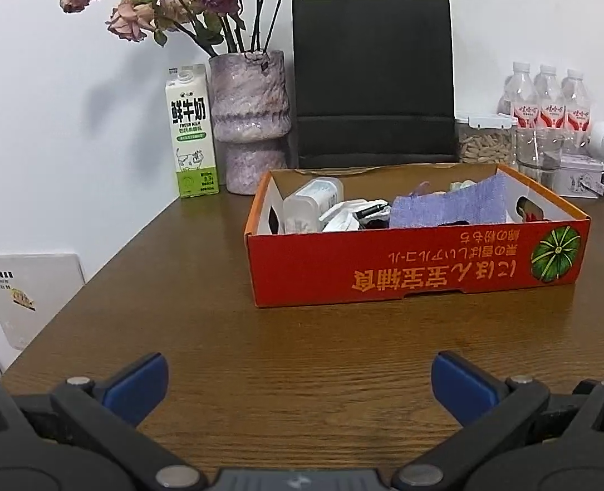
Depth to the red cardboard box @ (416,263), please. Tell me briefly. The depth of the red cardboard box @ (416,263) is 344mm.
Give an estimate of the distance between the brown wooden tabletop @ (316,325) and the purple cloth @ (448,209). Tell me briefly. Between the brown wooden tabletop @ (316,325) and the purple cloth @ (448,209), the distance is 189mm.
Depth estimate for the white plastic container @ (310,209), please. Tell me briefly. The white plastic container @ (310,209) appears at a camera distance of 448mm.
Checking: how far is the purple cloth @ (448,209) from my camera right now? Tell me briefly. Looking through the camera, the purple cloth @ (448,209) is about 411mm away.
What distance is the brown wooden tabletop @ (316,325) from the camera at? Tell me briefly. The z-distance from the camera to the brown wooden tabletop @ (316,325) is 339mm.
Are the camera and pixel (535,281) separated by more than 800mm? No.
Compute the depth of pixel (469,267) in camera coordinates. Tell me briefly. Pixel (469,267) sits 345mm from the camera.
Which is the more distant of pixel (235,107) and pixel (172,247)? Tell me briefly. Comparing pixel (235,107) with pixel (172,247), the object at greater depth is pixel (235,107).
